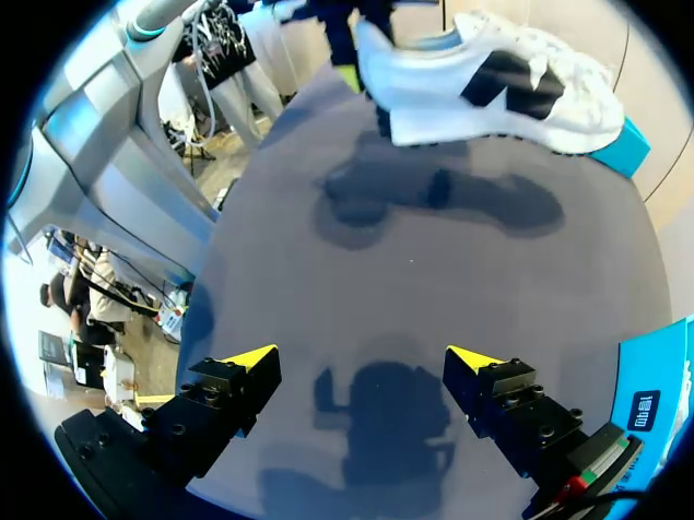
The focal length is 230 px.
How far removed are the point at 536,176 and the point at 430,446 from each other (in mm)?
403

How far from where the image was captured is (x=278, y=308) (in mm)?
254

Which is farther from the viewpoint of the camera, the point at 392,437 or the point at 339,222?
the point at 339,222

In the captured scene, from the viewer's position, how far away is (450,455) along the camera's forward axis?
0.496ft

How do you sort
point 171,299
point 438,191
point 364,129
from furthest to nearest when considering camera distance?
1. point 171,299
2. point 364,129
3. point 438,191

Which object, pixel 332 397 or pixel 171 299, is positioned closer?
pixel 332 397

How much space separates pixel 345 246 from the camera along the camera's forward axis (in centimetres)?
26.9

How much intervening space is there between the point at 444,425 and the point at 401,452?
5.1 cm

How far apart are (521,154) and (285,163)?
0.409 m

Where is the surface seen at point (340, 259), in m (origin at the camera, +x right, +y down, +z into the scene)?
(-0.008, -0.001, 0.263)

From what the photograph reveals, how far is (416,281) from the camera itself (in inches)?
9.25

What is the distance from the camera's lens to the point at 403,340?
213 mm

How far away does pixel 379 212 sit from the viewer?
279mm

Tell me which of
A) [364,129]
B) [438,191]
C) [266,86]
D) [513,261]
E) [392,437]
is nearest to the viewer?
[392,437]

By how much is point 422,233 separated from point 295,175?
0.698 ft

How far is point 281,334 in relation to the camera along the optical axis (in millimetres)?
240

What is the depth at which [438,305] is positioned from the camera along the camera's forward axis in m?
0.220

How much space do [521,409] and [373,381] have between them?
178 mm

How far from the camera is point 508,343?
18.6cm

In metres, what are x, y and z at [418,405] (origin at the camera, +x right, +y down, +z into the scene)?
(0.067, 0.142, 0.183)

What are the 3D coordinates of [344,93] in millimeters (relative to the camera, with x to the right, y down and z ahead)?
(-12, -392, 439)

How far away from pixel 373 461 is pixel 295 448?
0.277ft

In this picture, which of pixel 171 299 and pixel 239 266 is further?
pixel 171 299
